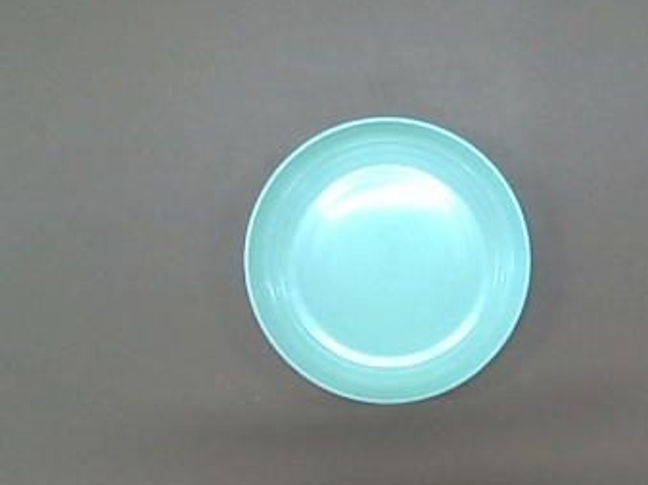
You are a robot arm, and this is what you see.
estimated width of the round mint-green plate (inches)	8
